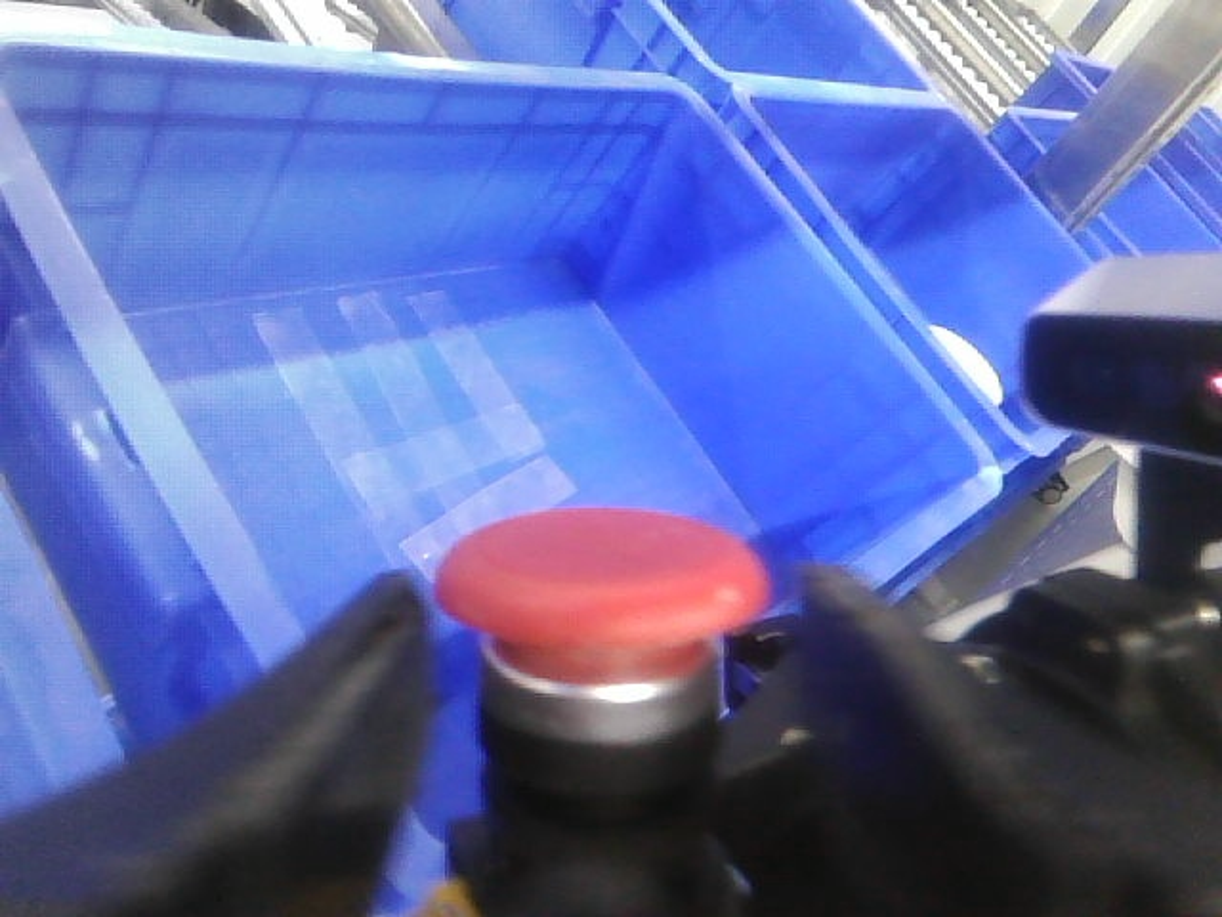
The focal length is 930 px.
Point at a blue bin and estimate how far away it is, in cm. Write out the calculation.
Location: (850, 52)
Edge pixels: (482, 53), (905, 53)
Apparent span = 905 - 482 = 423 px
True span: about 40.2 cm
Distance = focal length * true span / apparent span = 930 * 40.2 / 423 = 88.4 cm
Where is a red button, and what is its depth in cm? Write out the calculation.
Location: (613, 581)
Edge pixels: (438, 582), (766, 582)
Apparent span = 766 - 438 = 328 px
True span: about 3.9 cm
Distance = focal length * true span / apparent span = 930 * 3.9 / 328 = 11.1 cm
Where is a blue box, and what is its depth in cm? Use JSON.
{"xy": [888, 167], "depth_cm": 87.9}
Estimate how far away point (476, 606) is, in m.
0.107
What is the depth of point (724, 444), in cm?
65.2
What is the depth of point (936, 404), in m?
0.551
